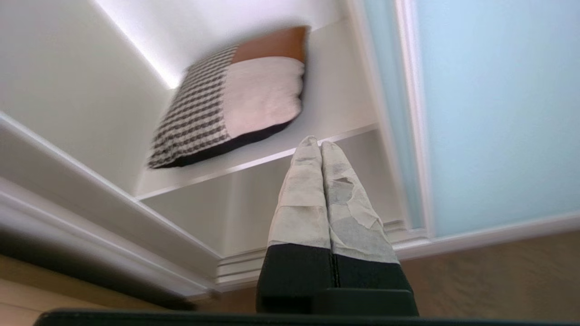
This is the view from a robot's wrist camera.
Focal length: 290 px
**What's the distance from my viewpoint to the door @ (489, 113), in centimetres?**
roughly 48.2 cm

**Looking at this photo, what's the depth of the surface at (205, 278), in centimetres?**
roughly 101.8 cm

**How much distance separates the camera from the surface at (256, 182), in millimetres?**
roughly 1250 mm

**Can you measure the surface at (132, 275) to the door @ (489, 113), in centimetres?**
roughly 100.1 cm

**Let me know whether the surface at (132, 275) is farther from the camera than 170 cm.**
nope

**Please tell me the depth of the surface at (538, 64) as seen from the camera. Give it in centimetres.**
roughly 40.2 cm

